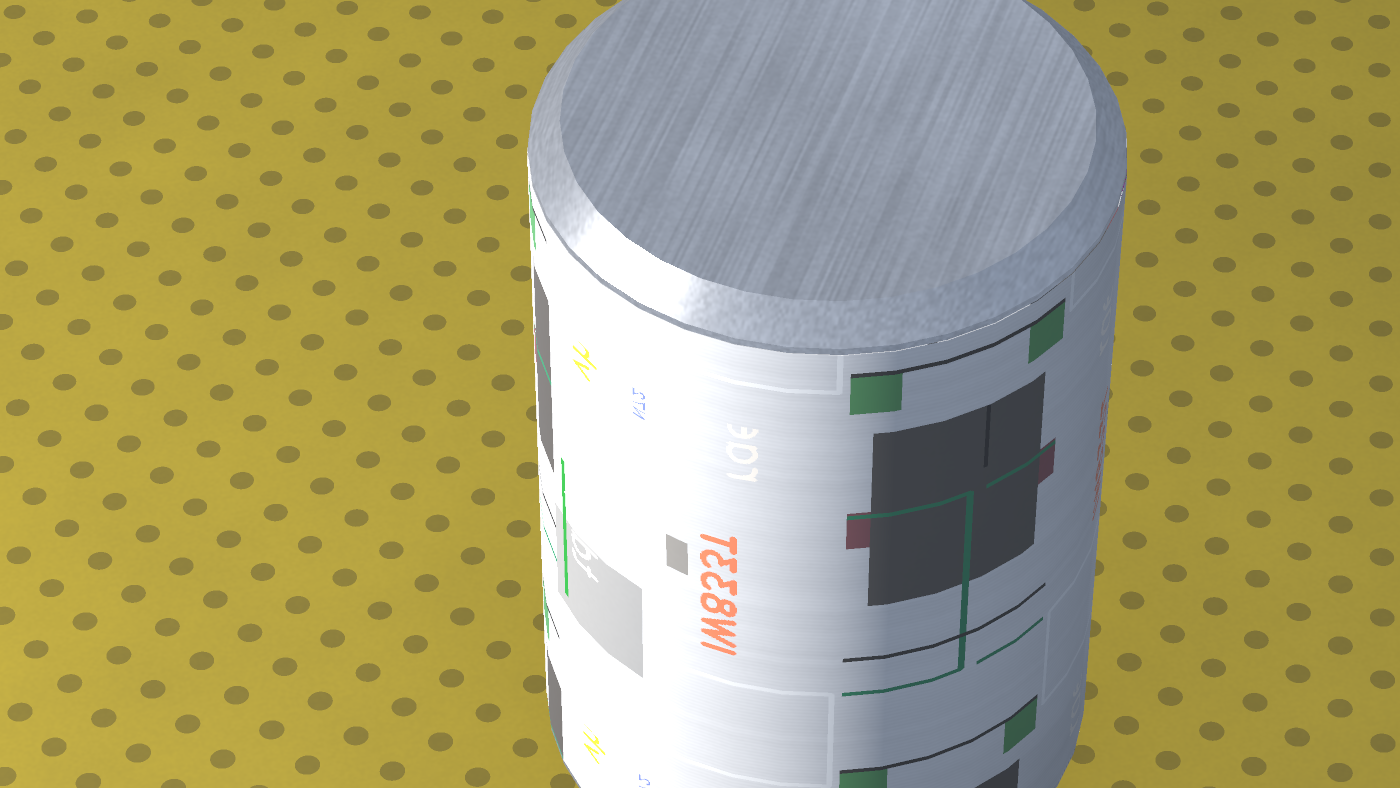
Operator: Which has more distance from the camera: point (1084, 243) or point (121, 379)?
Robot: Point (121, 379).
Operator: Which has more distance from the camera: point (135, 708) or point (822, 225)?
Robot: Point (135, 708).
Operator: the depth at point (622, 555), in inches?
Robot: 24.4 inches.
Operator: Point (983, 14) closer than 10 inches to the lens? Write 1 for yes and 0 for no.
Robot: 0
Operator: Estimate the camera's range to point (584, 262). [inches]
Robot: 23.3 inches.
